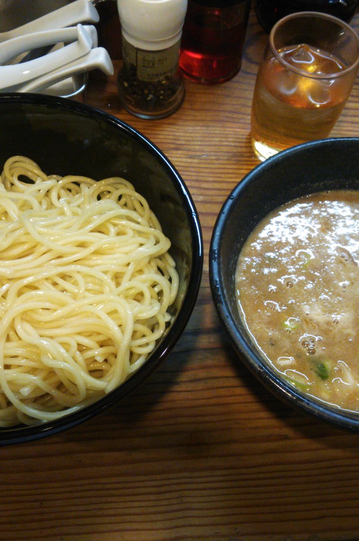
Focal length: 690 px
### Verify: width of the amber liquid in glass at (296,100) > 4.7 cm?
Yep.

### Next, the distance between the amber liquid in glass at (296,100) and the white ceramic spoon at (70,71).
About 17 cm.

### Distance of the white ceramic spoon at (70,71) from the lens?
About 50 cm.

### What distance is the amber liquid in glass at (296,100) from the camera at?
About 51 cm.

